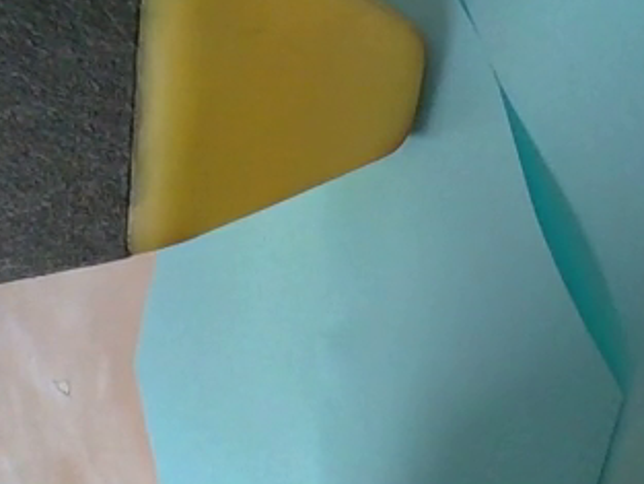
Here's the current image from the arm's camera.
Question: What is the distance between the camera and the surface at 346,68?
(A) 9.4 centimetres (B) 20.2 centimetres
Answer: A

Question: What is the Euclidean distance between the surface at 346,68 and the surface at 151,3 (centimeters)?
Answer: 2.4 centimetres.

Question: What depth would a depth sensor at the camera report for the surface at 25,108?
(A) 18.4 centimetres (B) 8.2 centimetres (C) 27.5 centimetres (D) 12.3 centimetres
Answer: B

